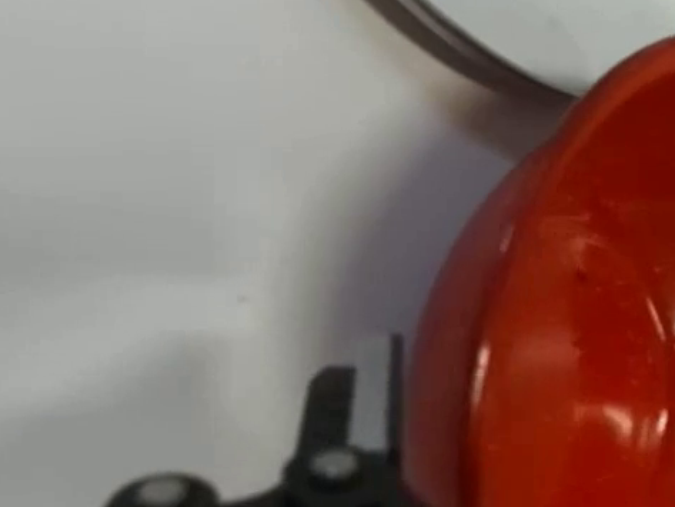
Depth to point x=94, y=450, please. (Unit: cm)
18.9 centimeters
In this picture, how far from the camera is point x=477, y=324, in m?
0.181 meters
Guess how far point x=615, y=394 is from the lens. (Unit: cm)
26.5 centimeters
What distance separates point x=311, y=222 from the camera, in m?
0.215 meters
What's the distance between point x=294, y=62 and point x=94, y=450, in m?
0.085 meters
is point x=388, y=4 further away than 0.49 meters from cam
No
